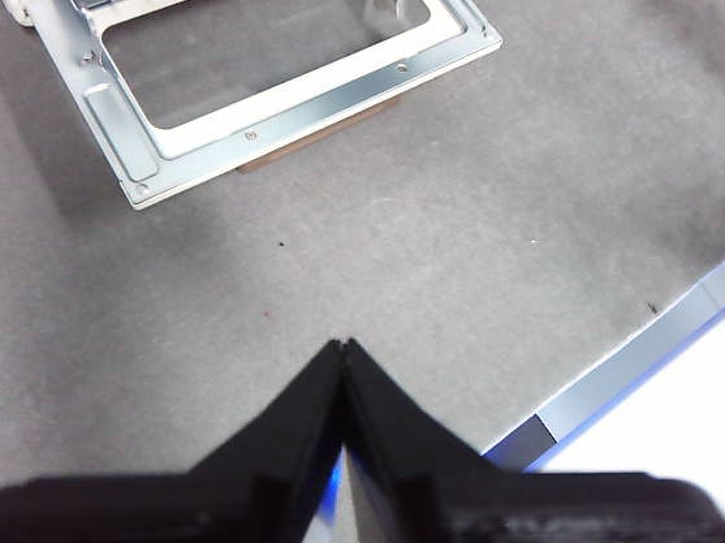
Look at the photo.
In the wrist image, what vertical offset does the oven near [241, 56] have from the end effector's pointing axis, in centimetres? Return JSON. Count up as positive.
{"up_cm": 4.4}

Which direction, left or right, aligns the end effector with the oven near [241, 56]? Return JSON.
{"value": "left"}

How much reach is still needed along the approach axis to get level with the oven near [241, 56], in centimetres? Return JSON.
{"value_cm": 36.5}

